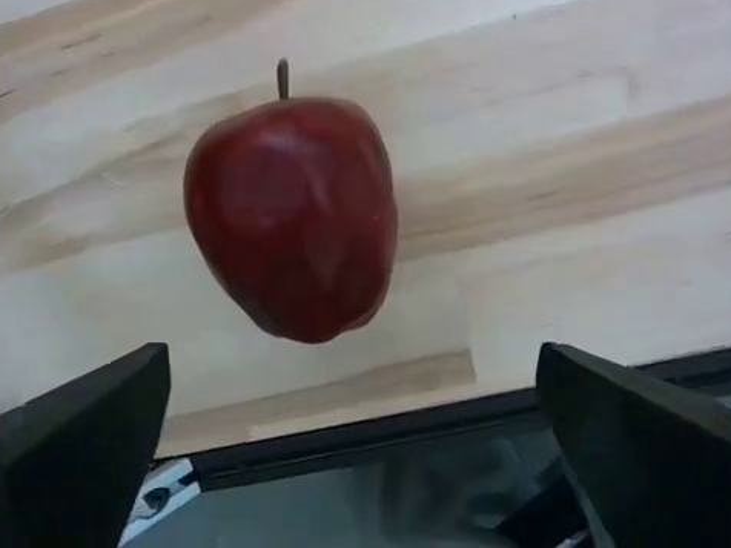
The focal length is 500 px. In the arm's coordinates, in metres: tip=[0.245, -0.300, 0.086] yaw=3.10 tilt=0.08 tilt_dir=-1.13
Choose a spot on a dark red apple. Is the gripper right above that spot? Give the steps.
Dark red apple: at (287, 174)
Where the gripper would land: (351, 302)
Offset right in the picture ~ -0.018 m
Offset up in the picture ~ 0.038 m
Picture right, in the arm's axes = (cos(yaw), sin(yaw)) = (cos(3.10), sin(3.10)) = (-0.999, 0.042)
Picture up, in the arm's axes = (-sin(yaw), cos(yaw)) = (-0.042, -0.999)
Move = offset right * picture right + offset up * picture up = -0.018 * (-0.999, 0.042) + 0.038 * (-0.042, -0.999) = (0.016, -0.039) m
New position = tip + move = (0.245, -0.300) + (0.016, -0.039) = (0.261, -0.339) m
Distance to move = sqrt(0.016**2 + (-0.039)**2) = 0.042 m
Lined up (within 0.02 m)? 0.042 >= 0.02, so no
